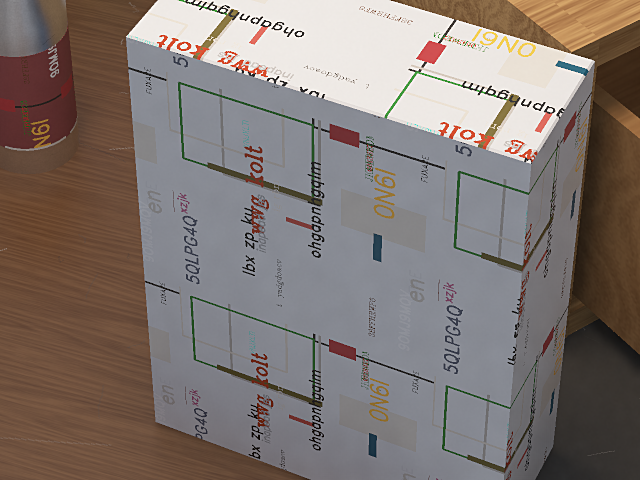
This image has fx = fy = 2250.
**Calculate the distance from the box located at [356, 234] to the spot at pixel [601, 79]. Answer in a sentence.**
They're about 0.306 m apart.

**Between the spot at pixel [554, 387] and the spot at pixel [495, 188], what's the distance? Tell me briefly.**
Approximately 0.159 m.

**Depth of the box located at [356, 234] from the viewer? Answer in a sentence.**
Its depth is about 0.825 m.

**How far into the scene is the spot at pixel [554, 387], counting from the camera? Answer in a sentence.**
The camera is 0.913 m from the spot at pixel [554, 387].

**Kindly provide the distance between the spot at pixel [509, 205] and the spot at pixel [89, 85]. Tell me briefly.**
Approximately 0.388 m.

**Who's farther from the camera here, the spot at pixel [495, 188] or the spot at pixel [587, 194]? Answer in a sentence.**
The more distant is the spot at pixel [587, 194].

**How far apart are the spot at pixel [587, 194] and the spot at pixel [629, 89] in real space, point to point? Tell me briefly.**
0.154 m

